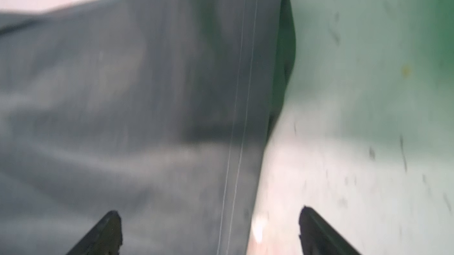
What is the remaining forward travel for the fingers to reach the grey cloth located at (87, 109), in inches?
3.3 in from the fingertips.
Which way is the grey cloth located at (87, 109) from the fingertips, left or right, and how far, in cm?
Approximately 9.0 cm to the left.
